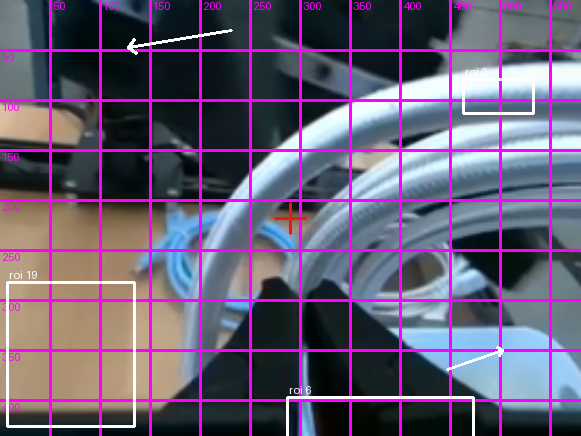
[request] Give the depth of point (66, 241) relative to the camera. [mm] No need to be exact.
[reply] 506 mm
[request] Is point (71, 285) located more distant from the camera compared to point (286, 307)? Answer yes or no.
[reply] yes
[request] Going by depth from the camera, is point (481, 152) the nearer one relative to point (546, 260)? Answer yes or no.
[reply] yes
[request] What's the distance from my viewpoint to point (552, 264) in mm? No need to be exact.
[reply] 2114 mm
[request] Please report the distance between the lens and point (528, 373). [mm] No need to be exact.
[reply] 422 mm
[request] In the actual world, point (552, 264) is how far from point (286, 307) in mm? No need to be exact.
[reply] 2271 mm
